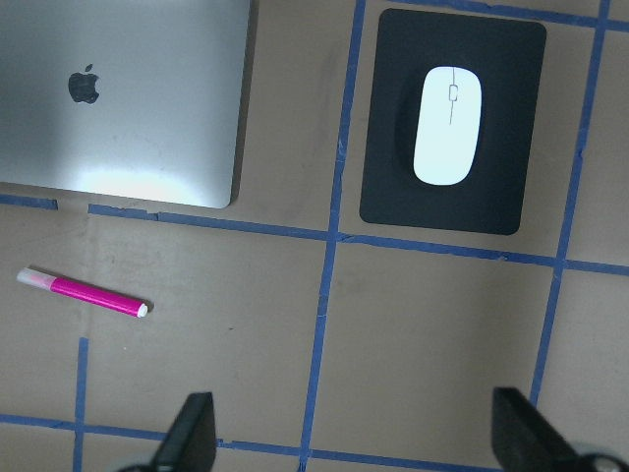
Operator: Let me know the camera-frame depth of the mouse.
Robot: 435 millimeters
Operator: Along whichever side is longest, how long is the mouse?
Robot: 111 millimeters
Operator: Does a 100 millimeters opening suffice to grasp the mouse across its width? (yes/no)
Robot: yes
